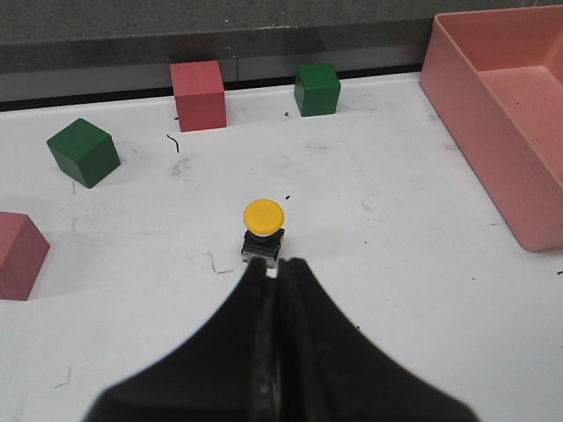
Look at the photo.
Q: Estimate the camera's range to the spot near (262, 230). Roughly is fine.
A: 15 inches.
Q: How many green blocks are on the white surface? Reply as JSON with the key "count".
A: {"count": 2}
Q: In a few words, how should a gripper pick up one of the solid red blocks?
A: Grip it firmly by opposite sides.
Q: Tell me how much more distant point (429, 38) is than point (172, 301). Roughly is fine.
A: 7 inches.
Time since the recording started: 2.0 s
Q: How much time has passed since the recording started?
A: 2.0 seconds have passed since the recording started.
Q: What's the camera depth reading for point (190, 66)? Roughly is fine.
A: 21 inches.
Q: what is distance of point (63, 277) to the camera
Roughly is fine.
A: 16 inches.
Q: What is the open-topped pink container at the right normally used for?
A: It is normally used for holding or storing things.
